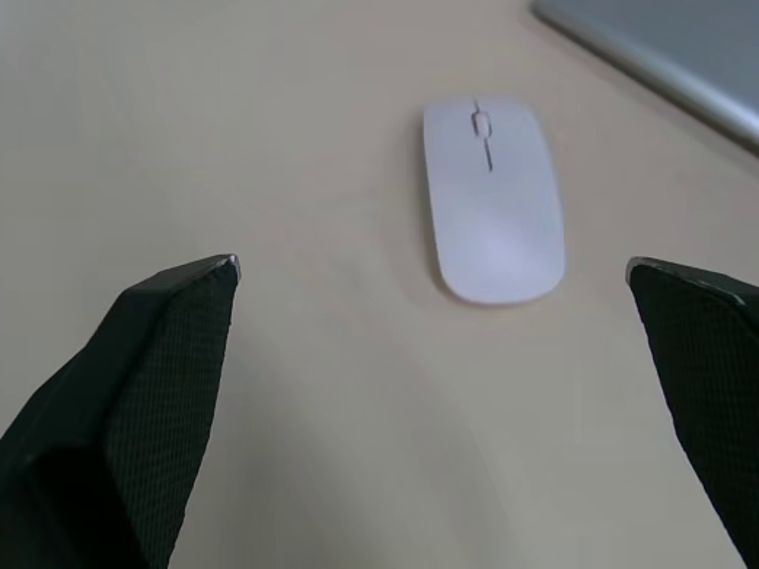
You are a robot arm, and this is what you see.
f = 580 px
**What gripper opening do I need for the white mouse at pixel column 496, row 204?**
2in

